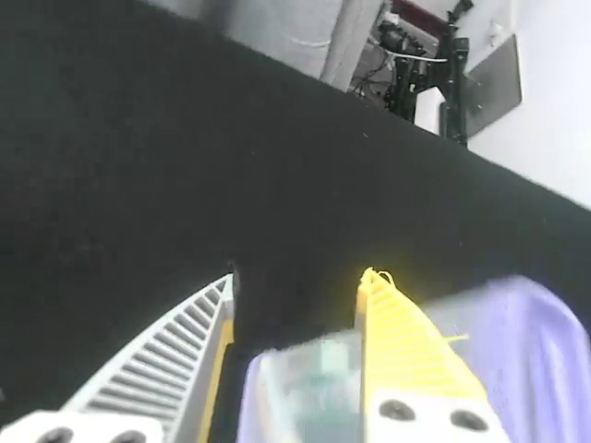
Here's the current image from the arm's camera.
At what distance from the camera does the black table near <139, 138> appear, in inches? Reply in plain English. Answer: Its depth is about 12.9 inches.
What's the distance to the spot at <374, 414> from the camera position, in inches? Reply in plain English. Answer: About 3.0 inches.
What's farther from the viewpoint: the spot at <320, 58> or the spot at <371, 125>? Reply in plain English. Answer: The spot at <320, 58> is further.
